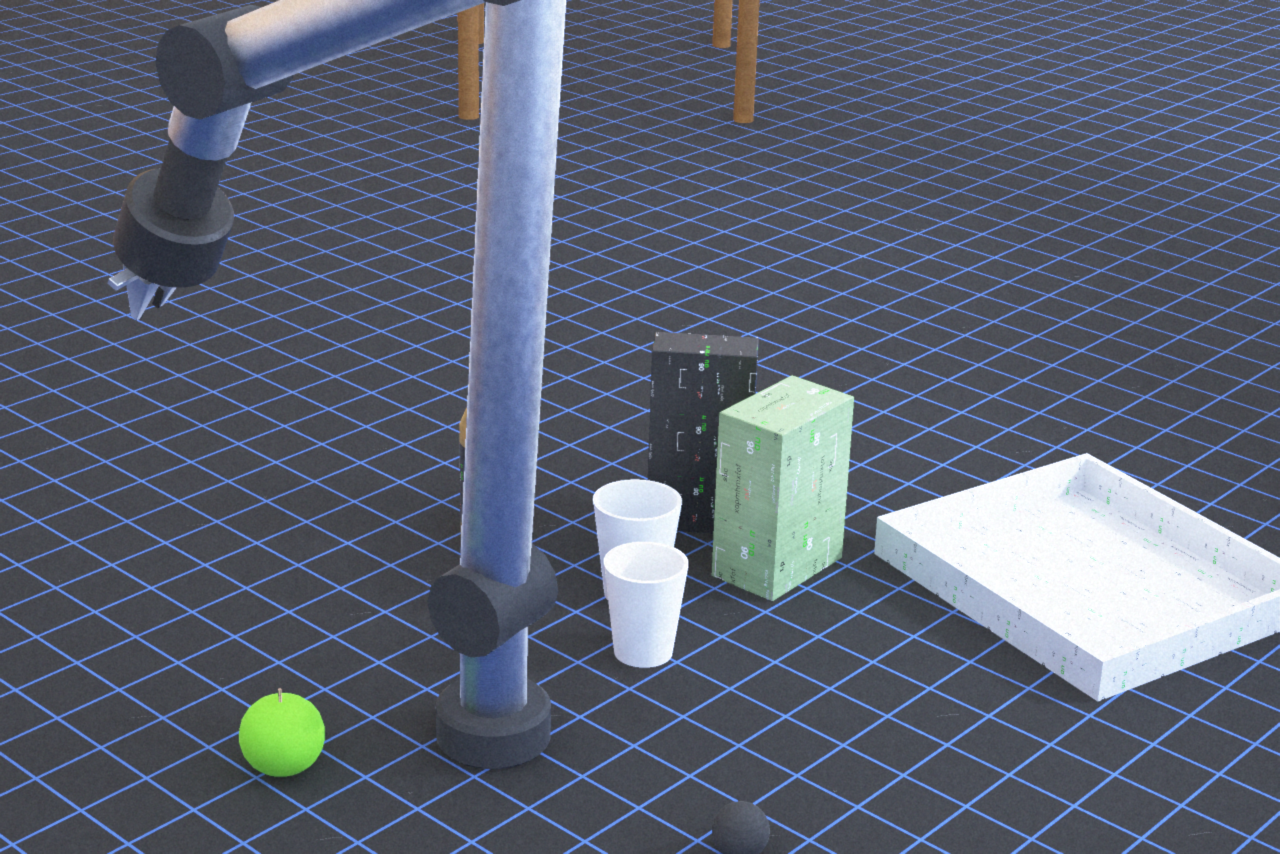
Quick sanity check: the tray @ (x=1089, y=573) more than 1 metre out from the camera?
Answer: Yes.
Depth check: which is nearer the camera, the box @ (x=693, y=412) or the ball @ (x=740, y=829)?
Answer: The ball.
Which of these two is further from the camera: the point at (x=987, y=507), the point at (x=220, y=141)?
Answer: The point at (x=987, y=507).
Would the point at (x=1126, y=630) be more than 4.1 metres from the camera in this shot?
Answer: No.
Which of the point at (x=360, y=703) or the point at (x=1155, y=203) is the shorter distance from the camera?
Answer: The point at (x=360, y=703).
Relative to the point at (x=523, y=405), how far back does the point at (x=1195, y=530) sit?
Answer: 0.43 metres.
